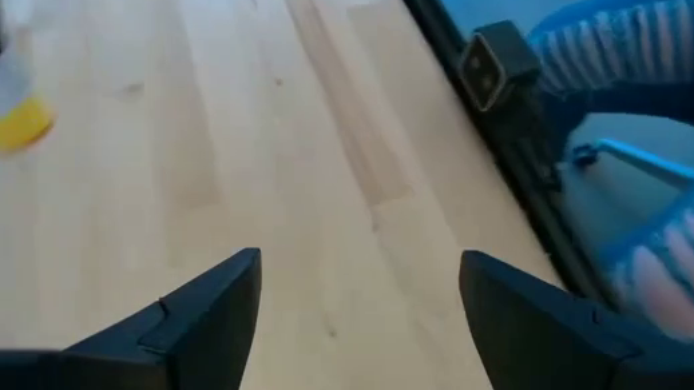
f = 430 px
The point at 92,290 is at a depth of 287 millimetres.
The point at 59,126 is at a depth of 344 millimetres.
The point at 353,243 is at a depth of 294 millimetres.
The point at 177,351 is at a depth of 59 millimetres.
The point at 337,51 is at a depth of 362 millimetres.
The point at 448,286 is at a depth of 281 millimetres.
